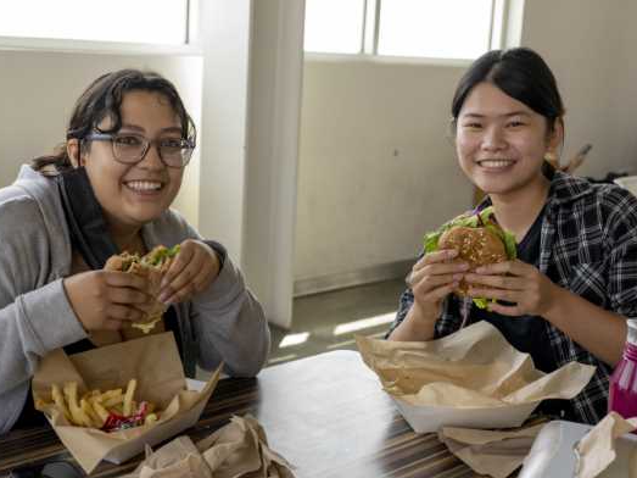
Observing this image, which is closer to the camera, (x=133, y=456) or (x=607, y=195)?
(x=133, y=456)

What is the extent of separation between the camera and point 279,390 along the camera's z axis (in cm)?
157

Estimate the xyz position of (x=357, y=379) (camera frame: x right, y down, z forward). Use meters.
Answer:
(0.07, 0.25, 1.64)

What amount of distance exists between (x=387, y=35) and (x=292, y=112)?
155cm

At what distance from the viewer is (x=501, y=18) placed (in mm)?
6185

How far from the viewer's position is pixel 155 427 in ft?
4.09

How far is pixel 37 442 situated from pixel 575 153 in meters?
6.16

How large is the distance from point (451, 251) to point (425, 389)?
0.25m

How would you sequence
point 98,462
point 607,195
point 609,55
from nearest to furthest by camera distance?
point 98,462 < point 607,195 < point 609,55

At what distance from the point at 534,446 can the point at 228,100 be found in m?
3.53

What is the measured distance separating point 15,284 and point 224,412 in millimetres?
398

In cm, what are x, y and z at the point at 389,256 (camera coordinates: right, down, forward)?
(45, 11, 585)

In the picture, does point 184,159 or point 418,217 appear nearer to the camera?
point 184,159

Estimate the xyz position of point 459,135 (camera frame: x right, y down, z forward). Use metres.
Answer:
(0.28, -0.21, 1.84)

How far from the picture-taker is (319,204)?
529 cm

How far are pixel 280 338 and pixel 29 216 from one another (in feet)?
9.81

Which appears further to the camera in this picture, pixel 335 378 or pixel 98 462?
pixel 335 378

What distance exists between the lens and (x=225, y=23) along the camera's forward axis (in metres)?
4.34

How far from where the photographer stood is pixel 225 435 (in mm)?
1263

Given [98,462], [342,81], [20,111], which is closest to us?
[98,462]

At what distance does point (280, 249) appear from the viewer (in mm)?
4558

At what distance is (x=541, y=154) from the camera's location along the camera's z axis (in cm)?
181

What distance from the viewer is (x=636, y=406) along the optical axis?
3.62ft
